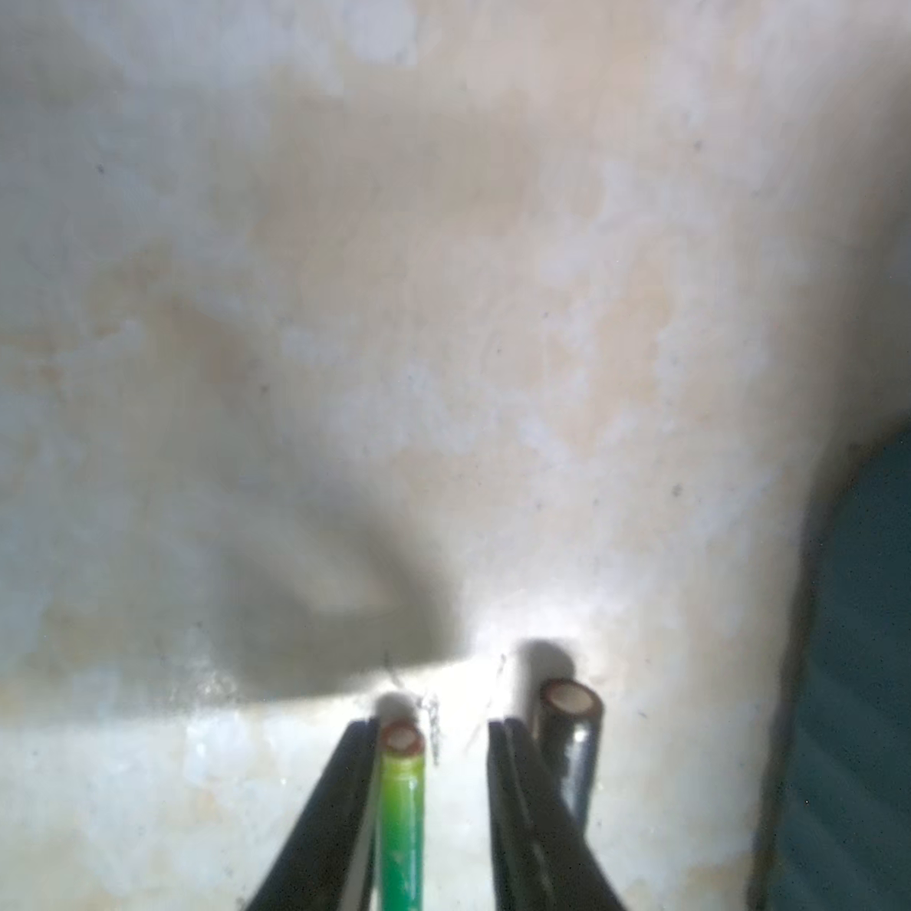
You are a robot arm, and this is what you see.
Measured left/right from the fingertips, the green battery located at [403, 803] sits 0.3 inches left.
